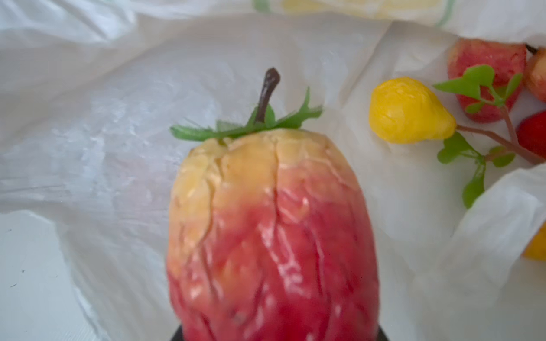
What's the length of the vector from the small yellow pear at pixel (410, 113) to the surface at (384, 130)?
2.2 cm
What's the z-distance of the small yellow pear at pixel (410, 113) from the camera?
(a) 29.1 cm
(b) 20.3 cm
b
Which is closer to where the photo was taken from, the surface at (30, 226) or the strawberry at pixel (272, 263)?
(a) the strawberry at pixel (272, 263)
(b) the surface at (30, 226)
a
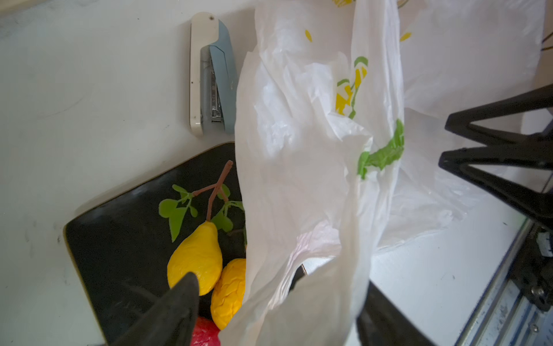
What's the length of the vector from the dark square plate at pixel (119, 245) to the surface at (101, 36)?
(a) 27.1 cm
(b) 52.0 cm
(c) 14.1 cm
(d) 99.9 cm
a
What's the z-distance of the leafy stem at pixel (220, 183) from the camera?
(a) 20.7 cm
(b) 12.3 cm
a
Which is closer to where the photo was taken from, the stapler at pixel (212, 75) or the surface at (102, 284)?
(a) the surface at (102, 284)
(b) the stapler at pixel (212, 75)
a
